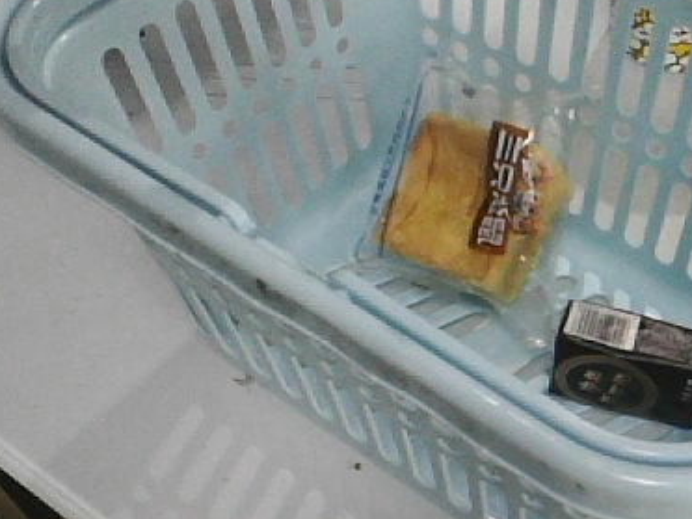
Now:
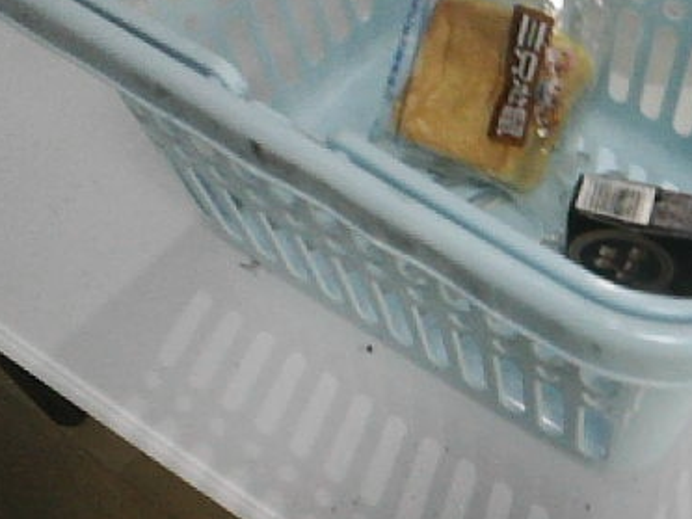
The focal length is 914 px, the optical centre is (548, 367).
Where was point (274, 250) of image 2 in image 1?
[269, 368]
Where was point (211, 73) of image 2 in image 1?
[220, 214]
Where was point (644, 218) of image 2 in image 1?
[629, 344]
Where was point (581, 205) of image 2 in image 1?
[569, 330]
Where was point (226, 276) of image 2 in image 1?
[217, 391]
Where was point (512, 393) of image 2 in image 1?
[497, 515]
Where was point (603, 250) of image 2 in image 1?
[589, 374]
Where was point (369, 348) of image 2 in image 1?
[357, 466]
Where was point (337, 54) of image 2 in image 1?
[337, 181]
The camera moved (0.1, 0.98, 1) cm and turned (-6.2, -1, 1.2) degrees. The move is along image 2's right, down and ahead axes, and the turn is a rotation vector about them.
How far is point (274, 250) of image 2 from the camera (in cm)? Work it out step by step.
Match in image 1: (269, 368)
Lens distortion: small
Corrected for the turn = (269, 368) rotated by (6.2, 1, -1.2) degrees = (284, 275)
Shift in y = 275 − 250 = 25 px
Pixels from centre = 275 − 367 = -92 px
Depth = (focal length × move down − pixels from centre × move ahead) ÷ shift = (914 × 0.98 − (-92) × 1) ÷ 25 = (895.72 − (-92)) ÷ 25 = 987.72 ÷ 25 = 39.5 cm
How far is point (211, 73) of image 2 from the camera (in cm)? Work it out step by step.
Match in image 1: (220, 214)
Lens distortion: small
Corrected for the turn = (220, 214) rotated by (6.2, 1, -1.2) degrees = (226, 118)
Shift in y = 118 − 73 = 45 px
Pixels from centre = 118 − 367 = -249 px
Depth = (focal length × move down − pixels from centre × move ahead) ÷ shift = (914 × 0.98 − (-249) × 1) ÷ 45 = (895.72 − (-249)) ÷ 45 = 1144.72 ÷ 45 = 25.4 cm
